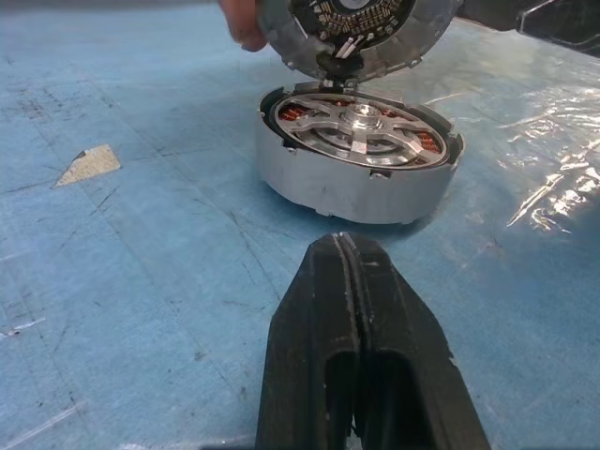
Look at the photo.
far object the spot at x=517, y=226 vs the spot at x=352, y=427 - the spot at x=517, y=226
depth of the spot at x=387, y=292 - 0.072 metres
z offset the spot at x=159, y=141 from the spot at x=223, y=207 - 0.038 metres
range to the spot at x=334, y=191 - 0.142 metres
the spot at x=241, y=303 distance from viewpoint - 0.123 metres
